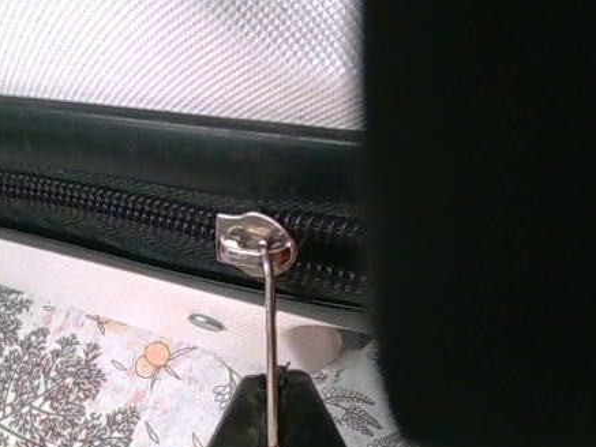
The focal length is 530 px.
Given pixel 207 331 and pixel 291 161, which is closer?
pixel 291 161

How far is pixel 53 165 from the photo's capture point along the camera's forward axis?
0.106m

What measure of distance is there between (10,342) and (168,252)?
15.3 cm

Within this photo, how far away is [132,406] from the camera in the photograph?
19.4cm

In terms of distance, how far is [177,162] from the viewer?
93 millimetres

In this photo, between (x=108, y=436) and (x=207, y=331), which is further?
(x=108, y=436)

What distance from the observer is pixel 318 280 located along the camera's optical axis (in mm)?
92

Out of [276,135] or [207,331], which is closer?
[276,135]

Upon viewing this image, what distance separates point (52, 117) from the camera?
0.320ft

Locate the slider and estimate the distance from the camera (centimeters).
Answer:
[255,241], 8.9 centimeters

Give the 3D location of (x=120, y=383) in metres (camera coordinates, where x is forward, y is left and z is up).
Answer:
(0.199, 0.068, -0.062)

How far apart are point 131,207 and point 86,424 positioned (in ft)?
0.428

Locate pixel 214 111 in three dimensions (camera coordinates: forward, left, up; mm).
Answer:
(86, 14, 18)

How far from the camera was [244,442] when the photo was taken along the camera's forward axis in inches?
2.60

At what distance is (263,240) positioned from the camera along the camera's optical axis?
0.291ft

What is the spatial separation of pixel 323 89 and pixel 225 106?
1.8cm

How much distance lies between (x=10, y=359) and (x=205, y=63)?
18.9 centimetres

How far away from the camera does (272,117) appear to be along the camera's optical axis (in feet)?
0.272
